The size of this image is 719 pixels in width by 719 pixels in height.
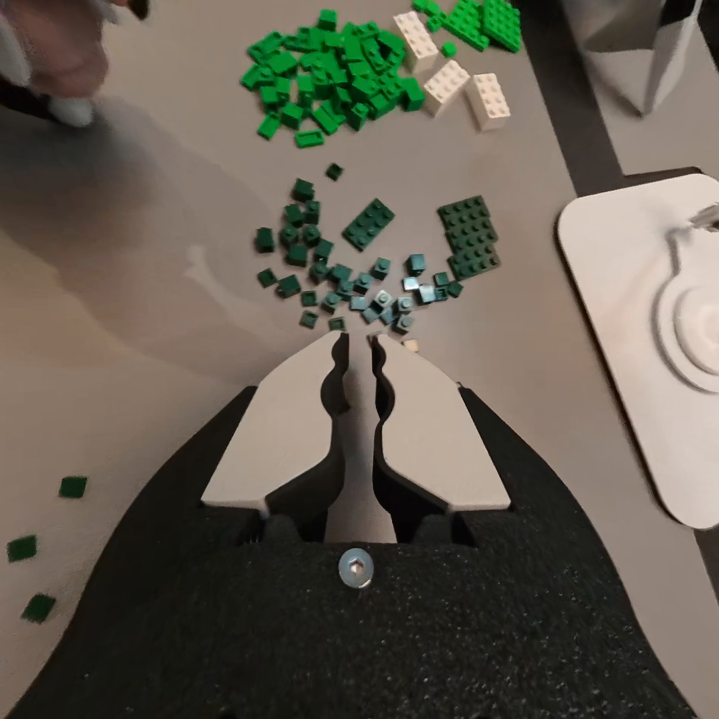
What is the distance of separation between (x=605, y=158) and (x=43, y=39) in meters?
0.316

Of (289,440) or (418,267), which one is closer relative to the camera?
(289,440)

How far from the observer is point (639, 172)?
22.8 centimetres

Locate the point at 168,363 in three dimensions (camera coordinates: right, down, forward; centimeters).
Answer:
(-9.5, 0.2, 15.0)

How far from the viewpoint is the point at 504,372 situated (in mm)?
183

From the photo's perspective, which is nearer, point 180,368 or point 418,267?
point 180,368

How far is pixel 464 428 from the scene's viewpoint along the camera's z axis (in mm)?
80

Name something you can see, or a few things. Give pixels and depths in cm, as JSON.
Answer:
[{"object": "white stand", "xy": [642, 330], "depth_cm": 20.1}]

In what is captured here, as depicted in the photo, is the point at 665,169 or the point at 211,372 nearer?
the point at 211,372

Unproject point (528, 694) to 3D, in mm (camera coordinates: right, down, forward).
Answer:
(21, 42, 38)

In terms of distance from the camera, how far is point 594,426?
189mm

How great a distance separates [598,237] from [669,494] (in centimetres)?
17.0

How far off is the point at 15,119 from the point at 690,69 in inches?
18.94

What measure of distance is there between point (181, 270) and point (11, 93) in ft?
0.306

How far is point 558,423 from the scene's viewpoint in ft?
0.607

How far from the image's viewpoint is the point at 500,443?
0.076 metres

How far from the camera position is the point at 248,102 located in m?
0.177

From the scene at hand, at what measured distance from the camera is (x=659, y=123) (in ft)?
0.784
